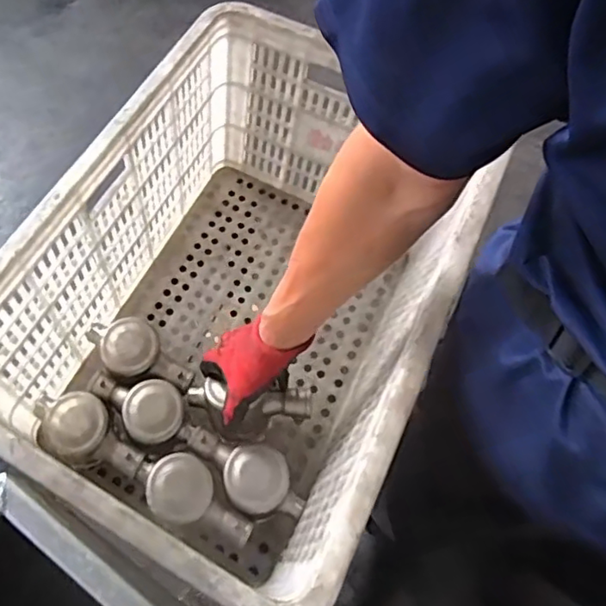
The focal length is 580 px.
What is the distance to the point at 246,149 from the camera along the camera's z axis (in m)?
0.889

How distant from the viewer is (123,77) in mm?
1815

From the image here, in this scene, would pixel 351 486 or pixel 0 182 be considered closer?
pixel 351 486

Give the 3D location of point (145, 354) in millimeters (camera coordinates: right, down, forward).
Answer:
(-199, 63, 723)

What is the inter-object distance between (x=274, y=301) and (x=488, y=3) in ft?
1.116

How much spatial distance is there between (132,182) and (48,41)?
1.506m

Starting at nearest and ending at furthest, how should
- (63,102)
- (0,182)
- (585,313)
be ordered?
(585,313), (0,182), (63,102)

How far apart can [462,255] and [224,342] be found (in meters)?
0.274

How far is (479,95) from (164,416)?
0.533 metres

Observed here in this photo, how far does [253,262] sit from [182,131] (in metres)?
0.241

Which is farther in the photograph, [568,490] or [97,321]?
[97,321]

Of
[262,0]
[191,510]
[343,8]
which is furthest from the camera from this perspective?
[262,0]

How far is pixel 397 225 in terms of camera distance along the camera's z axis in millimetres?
439

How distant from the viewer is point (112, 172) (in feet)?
1.940

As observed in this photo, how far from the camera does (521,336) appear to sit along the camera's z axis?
0.448m

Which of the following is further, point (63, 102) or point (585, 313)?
point (63, 102)

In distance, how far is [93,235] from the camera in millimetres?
626

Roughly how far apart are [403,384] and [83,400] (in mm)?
388

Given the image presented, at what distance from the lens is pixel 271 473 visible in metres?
0.689

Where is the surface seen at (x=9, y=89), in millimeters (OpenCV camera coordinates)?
(-947, -688, 1686)

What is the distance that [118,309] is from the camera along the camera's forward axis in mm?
793

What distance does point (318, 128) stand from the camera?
778mm

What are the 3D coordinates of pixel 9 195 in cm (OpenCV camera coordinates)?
(-85.4, -30.8, 155.0)
